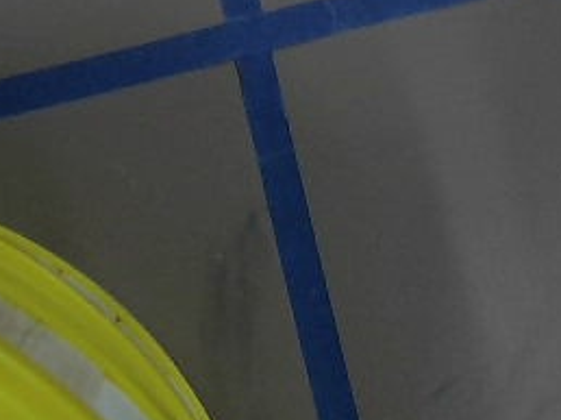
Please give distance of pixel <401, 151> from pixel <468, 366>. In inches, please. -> Around 2 inches.
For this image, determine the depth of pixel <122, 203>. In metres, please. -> 0.26 metres.
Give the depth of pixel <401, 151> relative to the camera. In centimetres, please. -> That's 26 centimetres.
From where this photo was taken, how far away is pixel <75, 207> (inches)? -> About 10 inches.
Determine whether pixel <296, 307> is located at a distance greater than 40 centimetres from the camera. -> no
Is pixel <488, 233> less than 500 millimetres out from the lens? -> yes
